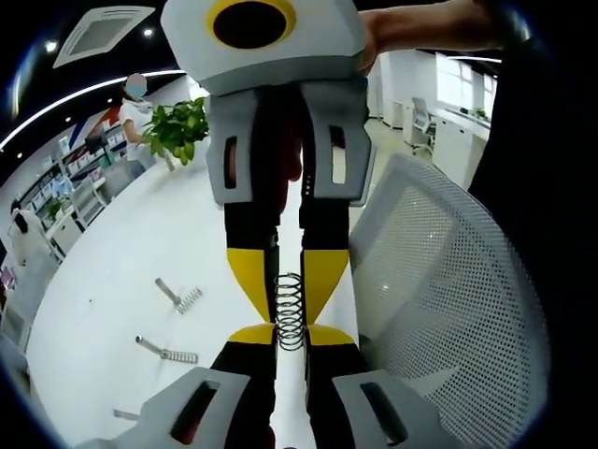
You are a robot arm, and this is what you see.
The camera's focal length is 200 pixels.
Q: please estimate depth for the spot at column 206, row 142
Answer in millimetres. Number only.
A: 698
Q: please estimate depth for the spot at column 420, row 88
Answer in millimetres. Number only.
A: 2408
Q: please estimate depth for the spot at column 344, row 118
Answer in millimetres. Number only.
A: 77
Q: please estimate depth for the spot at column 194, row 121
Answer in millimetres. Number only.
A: 569
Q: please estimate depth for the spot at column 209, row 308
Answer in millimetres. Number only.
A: 259
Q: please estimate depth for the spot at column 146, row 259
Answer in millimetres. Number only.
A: 356
